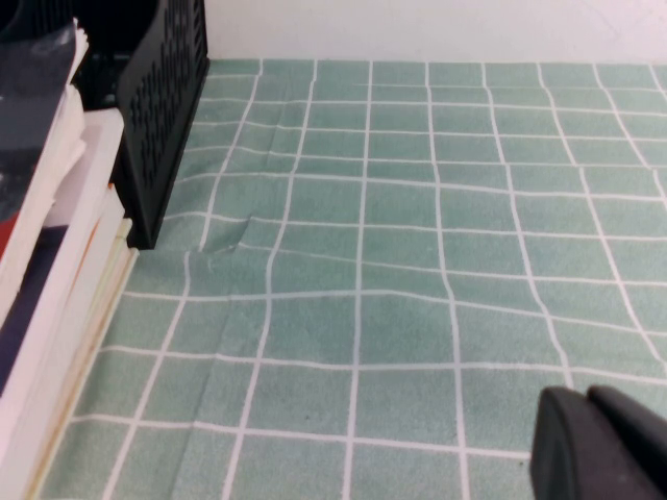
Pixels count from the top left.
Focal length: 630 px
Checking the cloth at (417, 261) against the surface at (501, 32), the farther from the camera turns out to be the surface at (501, 32).
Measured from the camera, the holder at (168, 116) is 0.413 m away.
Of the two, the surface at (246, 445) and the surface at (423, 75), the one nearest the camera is the surface at (246, 445).
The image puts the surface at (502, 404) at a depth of 0.286 m.
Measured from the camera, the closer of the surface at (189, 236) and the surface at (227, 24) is the surface at (189, 236).
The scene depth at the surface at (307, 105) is 0.510 m.
